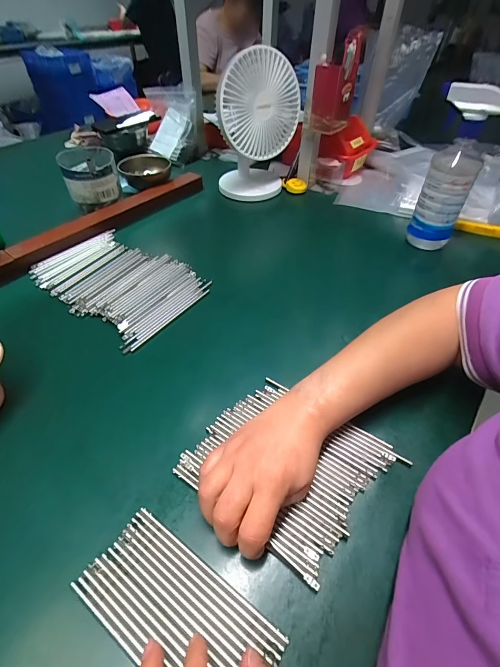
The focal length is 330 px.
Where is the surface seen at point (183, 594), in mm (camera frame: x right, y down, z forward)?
(-49, 193, 245)

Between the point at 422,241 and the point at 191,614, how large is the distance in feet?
1.899

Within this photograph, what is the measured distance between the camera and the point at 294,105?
0.622m

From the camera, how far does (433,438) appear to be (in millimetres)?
326

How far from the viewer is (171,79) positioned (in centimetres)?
85.2

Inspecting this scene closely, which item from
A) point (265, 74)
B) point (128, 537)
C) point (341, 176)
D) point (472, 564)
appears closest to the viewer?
point (472, 564)

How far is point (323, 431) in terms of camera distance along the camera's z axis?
28.4cm

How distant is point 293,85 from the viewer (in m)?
0.608

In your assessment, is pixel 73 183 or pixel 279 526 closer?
pixel 279 526

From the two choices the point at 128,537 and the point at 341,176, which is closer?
the point at 128,537

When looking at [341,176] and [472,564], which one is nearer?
[472,564]

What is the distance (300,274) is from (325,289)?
0.081 metres

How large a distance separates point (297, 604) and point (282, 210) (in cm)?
63.4

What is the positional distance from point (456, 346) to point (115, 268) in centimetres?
47.6

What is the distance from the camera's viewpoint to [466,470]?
24.0cm

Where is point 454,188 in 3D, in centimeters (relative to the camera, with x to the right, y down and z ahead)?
(29.1, -20.6, 47.1)

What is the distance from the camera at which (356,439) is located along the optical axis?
323mm

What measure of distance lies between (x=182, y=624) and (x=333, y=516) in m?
0.134

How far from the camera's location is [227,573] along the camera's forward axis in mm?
255

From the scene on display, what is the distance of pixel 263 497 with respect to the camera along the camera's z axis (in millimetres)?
240

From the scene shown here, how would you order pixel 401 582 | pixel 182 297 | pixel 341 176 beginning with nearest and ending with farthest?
pixel 401 582 < pixel 182 297 < pixel 341 176

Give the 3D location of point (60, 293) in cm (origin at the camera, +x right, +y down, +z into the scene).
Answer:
(-27.6, -5.8, 48.2)

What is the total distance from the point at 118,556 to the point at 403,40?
91.8 centimetres
